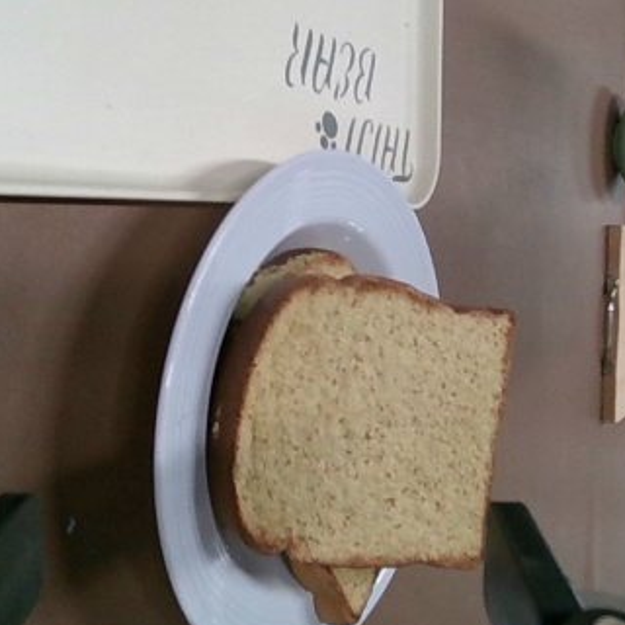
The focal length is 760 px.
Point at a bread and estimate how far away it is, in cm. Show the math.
Position in the image: (358, 393)
Edges: (335, 565), (377, 278)
Apparent size = sqrt((377 - 335)**2 + (565 - 278)**2) = 290 px
True size ~ 11.0 cm
Depth = focal length * true size / apparent size = 760 * 11.0 / 290 = 28.8 cm
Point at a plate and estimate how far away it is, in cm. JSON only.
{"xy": [319, 200], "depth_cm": 32.1}
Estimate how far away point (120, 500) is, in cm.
27.2
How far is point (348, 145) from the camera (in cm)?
39.5
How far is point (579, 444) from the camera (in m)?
0.810
